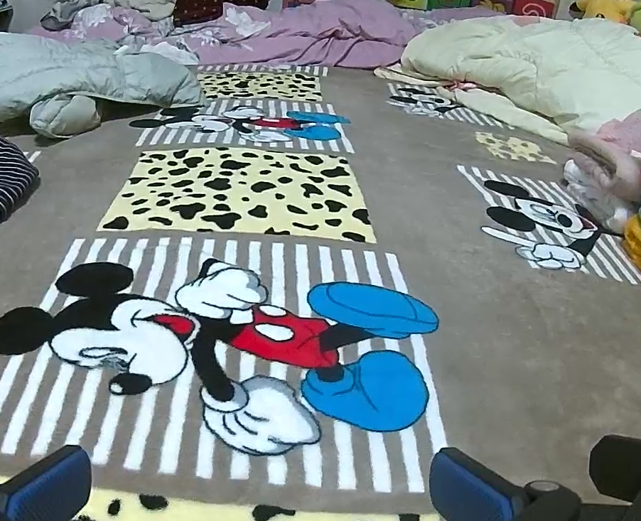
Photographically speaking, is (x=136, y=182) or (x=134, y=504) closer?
(x=134, y=504)

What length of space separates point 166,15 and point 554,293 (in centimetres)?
128.9

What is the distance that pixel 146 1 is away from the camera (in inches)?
52.92

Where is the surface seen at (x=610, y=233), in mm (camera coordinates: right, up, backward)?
(410, 49, -669)

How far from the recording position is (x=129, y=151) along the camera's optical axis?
0.754 meters

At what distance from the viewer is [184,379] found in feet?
1.191

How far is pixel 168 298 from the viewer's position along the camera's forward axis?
442 mm

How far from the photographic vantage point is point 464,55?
1177mm

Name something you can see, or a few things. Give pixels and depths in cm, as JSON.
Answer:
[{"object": "cream quilt", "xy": [543, 62], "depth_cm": 103.4}, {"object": "grey puffer jacket", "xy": [60, 78], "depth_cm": 79.1}]

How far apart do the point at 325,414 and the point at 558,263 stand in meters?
0.372

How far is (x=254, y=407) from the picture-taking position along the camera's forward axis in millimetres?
349

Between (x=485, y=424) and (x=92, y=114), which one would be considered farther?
(x=92, y=114)

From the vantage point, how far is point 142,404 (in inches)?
13.34

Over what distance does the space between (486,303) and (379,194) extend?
0.233 metres

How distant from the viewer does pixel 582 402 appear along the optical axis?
1.262ft

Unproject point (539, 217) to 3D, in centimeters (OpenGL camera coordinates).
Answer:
(29.5, 6.3, -67.0)

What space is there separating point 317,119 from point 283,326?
1.930 ft

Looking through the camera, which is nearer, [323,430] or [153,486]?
[153,486]
